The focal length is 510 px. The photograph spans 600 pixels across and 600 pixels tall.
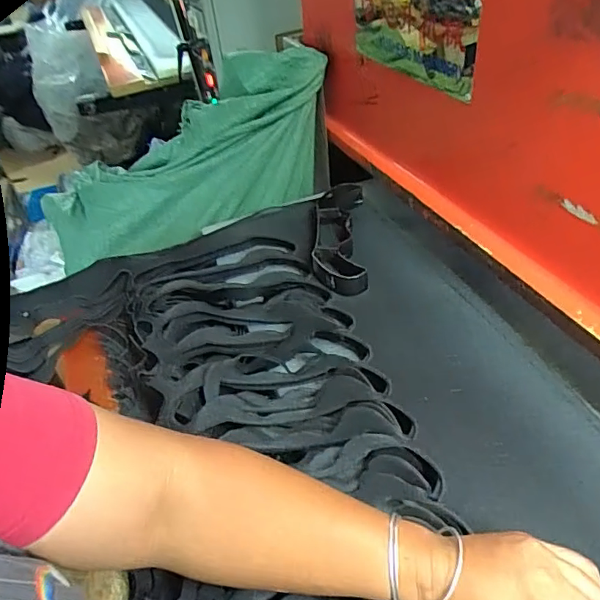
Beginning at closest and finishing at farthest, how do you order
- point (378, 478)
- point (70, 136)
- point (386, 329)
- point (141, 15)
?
1. point (378, 478)
2. point (386, 329)
3. point (141, 15)
4. point (70, 136)

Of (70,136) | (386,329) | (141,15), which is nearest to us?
(386,329)

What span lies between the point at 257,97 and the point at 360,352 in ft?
1.474

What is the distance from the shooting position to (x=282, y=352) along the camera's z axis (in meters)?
0.598

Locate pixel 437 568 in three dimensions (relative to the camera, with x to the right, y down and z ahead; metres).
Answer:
(0.094, 0.182, 0.350)

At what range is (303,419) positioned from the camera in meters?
0.533

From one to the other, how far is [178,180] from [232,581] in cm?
66.2

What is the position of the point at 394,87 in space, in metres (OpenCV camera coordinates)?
(0.128, -0.289, 0.699)

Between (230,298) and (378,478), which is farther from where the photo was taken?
(230,298)

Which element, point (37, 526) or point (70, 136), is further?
point (70, 136)

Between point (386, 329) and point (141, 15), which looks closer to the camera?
point (386, 329)

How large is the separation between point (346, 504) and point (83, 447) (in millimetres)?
189

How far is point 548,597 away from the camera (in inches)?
12.55

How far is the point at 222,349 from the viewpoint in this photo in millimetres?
600

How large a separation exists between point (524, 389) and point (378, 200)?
16.18 inches

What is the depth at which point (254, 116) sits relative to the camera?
818 mm

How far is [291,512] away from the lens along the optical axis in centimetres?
35.8

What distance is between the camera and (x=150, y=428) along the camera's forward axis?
1.164 feet

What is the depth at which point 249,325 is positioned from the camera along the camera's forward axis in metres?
0.645

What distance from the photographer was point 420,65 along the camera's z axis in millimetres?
645

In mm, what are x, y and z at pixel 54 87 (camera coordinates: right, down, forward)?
(-1069, -925, 2240)

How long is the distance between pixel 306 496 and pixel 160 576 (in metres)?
0.159

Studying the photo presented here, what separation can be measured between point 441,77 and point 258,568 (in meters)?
0.573
